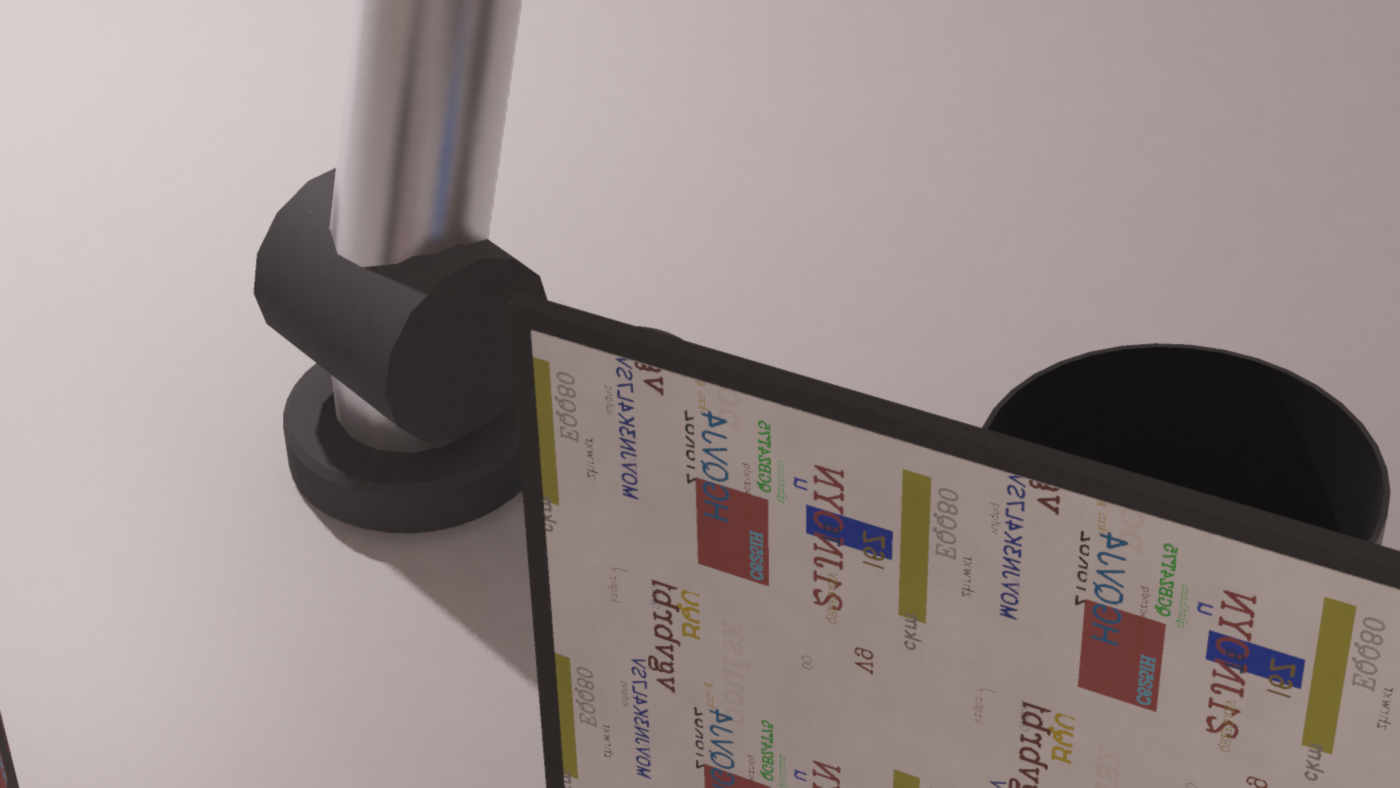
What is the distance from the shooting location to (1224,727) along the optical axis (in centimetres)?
96.2

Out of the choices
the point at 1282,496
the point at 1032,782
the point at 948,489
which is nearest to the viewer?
the point at 948,489

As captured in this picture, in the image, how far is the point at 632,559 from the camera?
41.27 inches

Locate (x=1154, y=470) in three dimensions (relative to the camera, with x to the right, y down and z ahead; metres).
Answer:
(0.239, 0.040, 1.540)

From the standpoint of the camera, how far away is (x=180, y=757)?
1441 mm

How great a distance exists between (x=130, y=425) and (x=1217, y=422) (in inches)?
23.64

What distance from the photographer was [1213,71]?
1.893 metres

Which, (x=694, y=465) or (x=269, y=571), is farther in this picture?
(x=269, y=571)

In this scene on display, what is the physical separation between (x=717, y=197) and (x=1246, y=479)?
1.378 feet

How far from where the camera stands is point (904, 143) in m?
1.837

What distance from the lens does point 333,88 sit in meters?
1.900

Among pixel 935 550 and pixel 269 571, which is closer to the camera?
pixel 935 550

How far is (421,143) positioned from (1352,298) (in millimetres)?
579

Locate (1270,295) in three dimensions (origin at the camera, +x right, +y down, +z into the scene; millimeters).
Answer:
(333, -58, 1709)

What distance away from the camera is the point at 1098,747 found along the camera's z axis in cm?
99.5

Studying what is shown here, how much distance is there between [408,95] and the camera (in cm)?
144.6

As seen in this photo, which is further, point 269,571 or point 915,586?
point 269,571

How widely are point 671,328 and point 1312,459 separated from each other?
0.397 m

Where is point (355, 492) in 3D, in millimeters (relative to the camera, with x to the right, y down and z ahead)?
(-182, 52, 1548)

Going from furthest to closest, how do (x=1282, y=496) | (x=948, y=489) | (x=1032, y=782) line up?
1. (x=1282, y=496)
2. (x=1032, y=782)
3. (x=948, y=489)

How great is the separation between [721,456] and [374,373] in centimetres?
52.5

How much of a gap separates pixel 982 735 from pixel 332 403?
66.0cm

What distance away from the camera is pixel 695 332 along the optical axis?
66.69 inches
